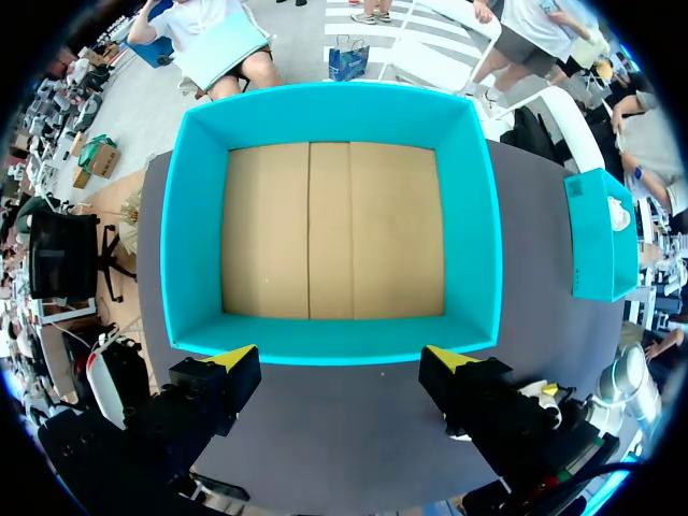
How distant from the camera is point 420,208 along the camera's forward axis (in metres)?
0.334

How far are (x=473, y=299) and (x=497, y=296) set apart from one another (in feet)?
0.165

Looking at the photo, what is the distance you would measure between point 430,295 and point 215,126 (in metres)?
0.412

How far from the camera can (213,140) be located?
275 mm

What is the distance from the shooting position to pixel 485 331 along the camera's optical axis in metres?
0.216

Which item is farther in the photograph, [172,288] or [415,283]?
[415,283]

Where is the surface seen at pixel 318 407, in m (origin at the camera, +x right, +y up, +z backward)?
(-0.040, -0.252, -0.338)

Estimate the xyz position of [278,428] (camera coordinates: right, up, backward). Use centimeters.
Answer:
(-12.0, -31.4, -33.8)

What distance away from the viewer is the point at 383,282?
0.333 meters

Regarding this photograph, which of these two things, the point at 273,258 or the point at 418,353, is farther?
the point at 273,258

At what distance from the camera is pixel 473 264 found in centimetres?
25.1

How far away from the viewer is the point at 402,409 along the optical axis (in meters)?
0.340

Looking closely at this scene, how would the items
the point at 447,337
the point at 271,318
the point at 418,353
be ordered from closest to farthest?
the point at 418,353 < the point at 447,337 < the point at 271,318

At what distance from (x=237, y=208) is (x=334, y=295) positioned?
0.683 ft

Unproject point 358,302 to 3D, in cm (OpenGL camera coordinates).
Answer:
(2.5, -5.8, -33.2)

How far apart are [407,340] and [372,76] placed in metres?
1.620

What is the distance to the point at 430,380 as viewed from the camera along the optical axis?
0.092 metres

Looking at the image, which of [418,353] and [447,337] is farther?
[447,337]

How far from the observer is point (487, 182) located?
20.4 centimetres

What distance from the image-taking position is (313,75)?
111.7cm

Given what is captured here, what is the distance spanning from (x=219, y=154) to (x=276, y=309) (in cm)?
27.0

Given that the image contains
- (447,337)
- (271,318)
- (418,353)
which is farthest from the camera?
(271,318)

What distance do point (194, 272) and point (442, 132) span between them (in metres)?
0.407
